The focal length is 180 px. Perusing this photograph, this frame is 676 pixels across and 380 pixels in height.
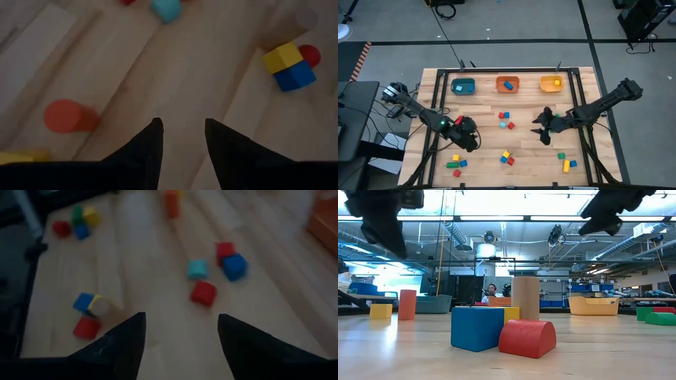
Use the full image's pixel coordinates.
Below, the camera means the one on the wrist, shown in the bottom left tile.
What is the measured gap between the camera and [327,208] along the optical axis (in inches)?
13.35

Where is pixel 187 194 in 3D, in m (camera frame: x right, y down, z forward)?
(0.047, -0.231, 0.473)

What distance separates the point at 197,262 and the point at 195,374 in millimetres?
179

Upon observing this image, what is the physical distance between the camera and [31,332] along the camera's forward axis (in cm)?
32.7

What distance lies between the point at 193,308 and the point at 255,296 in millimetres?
101

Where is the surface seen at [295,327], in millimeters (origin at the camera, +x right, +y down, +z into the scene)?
(177, 59, 258)

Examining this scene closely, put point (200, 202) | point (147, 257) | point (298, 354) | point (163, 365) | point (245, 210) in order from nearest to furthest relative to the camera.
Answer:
point (298, 354)
point (163, 365)
point (147, 257)
point (245, 210)
point (200, 202)

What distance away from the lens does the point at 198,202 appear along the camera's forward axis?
1.468 ft

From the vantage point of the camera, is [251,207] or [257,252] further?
[251,207]

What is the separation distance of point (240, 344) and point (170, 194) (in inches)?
14.64

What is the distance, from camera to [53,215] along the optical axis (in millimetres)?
534

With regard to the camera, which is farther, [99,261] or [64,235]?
[64,235]

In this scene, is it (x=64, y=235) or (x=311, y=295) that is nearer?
(x=311, y=295)

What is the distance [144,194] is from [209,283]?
0.35 meters

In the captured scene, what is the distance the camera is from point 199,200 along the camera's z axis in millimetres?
451

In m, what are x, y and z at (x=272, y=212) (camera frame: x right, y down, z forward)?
(0.214, -0.151, 0.386)

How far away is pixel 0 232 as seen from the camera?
532 mm

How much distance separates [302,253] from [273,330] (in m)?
0.16

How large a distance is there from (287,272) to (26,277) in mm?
525

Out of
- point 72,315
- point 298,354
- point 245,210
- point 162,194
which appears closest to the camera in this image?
point 298,354

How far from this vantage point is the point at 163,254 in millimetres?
376

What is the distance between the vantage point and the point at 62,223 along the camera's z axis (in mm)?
452

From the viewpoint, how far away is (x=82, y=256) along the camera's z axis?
0.41 m
